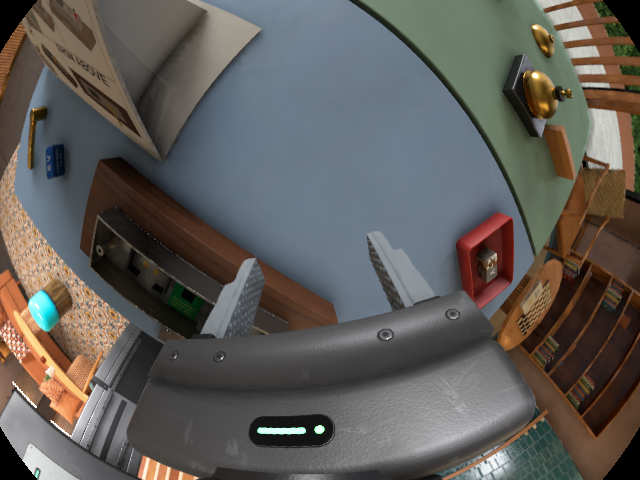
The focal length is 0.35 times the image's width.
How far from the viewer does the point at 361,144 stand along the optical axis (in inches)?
9.16

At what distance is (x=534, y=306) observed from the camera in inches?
37.54

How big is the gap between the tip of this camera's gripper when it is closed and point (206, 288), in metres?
0.13

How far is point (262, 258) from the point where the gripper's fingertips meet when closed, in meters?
0.14

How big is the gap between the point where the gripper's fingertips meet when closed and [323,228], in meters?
0.12

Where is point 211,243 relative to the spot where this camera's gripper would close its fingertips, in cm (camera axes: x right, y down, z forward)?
(-11.0, -0.9, 6.6)

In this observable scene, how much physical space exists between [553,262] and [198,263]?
5.692ft

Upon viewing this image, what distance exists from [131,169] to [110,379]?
0.56 m

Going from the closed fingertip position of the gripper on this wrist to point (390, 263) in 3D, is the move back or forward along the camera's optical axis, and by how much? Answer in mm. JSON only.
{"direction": "back", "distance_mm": 45}

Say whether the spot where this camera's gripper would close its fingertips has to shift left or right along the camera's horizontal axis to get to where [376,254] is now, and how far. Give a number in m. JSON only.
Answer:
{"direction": "right", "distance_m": 0.036}

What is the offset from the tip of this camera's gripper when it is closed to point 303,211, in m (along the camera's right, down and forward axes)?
(-0.014, -0.045, 0.102)

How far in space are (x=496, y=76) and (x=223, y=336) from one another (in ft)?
1.48

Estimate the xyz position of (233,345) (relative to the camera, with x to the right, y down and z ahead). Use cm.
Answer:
(-2.8, 3.4, 6.2)

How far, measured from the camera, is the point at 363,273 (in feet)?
0.97

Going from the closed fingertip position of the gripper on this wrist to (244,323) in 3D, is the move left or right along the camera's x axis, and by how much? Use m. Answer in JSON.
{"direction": "left", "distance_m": 0.035}

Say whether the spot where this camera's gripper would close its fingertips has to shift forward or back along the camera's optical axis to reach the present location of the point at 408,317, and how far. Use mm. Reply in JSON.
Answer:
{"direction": "back", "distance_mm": 94}

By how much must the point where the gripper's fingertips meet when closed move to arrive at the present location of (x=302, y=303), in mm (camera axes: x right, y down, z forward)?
(-16, 61, 99)

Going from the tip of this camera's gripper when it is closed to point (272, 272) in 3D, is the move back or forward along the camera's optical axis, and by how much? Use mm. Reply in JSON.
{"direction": "forward", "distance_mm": 111}

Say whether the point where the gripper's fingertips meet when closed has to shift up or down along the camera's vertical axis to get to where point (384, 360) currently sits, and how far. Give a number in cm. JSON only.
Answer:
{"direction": "down", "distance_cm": 1.7}

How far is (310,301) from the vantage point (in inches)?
10.55
